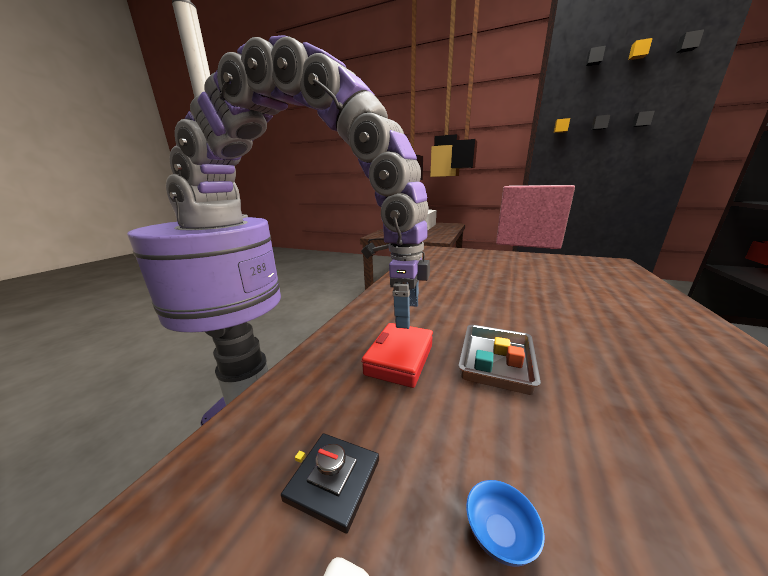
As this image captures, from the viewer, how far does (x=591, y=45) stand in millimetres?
1841

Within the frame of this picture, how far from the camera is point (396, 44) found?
342.9cm

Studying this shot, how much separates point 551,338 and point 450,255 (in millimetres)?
926

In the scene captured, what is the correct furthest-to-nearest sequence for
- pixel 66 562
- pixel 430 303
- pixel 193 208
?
1. pixel 430 303
2. pixel 193 208
3. pixel 66 562

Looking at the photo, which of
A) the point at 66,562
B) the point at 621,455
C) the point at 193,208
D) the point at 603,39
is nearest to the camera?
the point at 66,562

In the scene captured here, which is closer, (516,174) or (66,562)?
(66,562)

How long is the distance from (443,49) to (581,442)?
424.2cm

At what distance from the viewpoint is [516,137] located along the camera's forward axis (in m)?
3.305

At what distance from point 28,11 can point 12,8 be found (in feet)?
0.515

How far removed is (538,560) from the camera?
327mm

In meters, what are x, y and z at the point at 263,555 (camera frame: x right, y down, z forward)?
(-0.151, 0.335, 0.337)

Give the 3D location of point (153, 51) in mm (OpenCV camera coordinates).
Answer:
(-4137, -4245, 4831)

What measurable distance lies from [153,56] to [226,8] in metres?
1.956

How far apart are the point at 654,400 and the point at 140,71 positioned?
7902 mm

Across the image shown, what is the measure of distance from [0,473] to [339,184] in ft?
13.732

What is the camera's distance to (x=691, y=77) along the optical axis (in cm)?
172.7

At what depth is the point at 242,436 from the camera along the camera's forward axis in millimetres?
496

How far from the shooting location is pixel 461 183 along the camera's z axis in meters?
3.715

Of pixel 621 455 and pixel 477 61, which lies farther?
pixel 477 61

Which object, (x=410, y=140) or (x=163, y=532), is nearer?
(x=163, y=532)

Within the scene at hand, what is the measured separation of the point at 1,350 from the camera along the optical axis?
2150mm

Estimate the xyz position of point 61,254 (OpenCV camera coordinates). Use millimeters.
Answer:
(-5167, -537, 4312)

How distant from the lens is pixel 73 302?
118.77 inches
